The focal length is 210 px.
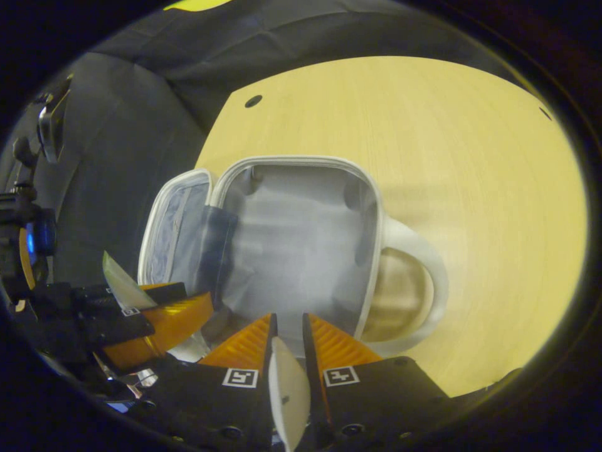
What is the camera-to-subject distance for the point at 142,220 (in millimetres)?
665

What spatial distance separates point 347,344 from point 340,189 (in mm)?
195

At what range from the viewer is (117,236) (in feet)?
1.889

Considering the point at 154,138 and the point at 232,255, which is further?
the point at 154,138

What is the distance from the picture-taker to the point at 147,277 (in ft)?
1.128

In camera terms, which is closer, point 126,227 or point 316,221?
point 316,221

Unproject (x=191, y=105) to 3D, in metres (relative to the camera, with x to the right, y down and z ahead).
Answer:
(-0.531, -0.729, 0.782)

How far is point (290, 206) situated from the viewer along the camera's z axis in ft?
0.955

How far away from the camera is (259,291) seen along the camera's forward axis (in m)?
0.275

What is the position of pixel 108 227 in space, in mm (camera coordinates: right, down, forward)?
(-753, -21, 544)

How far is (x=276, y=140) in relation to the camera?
37.6 cm

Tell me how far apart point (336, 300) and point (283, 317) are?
7.8 centimetres

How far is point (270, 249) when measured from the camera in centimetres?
28.7

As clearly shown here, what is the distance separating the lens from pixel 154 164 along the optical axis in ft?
2.335

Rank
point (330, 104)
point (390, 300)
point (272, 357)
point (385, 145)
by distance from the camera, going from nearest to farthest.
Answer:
point (272, 357)
point (390, 300)
point (385, 145)
point (330, 104)

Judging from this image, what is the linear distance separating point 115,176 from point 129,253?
0.375 metres

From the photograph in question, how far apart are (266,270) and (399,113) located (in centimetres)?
35.4

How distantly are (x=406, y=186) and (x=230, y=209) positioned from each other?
0.840ft

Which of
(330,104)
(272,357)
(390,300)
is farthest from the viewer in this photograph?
(330,104)

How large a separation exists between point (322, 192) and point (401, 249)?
0.132 metres

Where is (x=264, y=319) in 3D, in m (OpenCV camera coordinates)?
(-0.026, 0.078, 0.136)

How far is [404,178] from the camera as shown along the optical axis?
0.237 meters

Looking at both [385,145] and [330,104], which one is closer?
[385,145]
